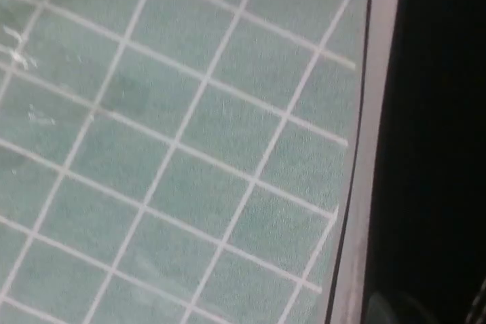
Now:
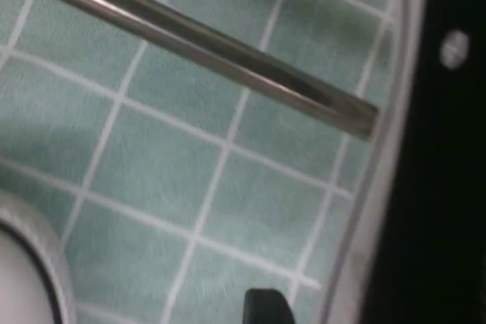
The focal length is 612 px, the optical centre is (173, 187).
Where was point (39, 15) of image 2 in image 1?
out of view
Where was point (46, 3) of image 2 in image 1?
out of view
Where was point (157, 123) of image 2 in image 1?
out of view
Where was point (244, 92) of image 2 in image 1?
out of view
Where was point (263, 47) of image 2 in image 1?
out of view
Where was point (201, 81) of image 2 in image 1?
out of view
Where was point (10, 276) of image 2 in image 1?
out of view
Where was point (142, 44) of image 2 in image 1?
out of view
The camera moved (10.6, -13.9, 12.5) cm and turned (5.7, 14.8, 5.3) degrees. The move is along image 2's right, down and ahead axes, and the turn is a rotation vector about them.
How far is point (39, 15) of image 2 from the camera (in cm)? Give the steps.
Match in image 1: out of view, so can't triangulate
Depth by eye ≈ 23.3 cm
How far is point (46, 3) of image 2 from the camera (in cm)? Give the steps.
Match in image 1: out of view, so can't triangulate
Depth by eye ≈ 23.3 cm
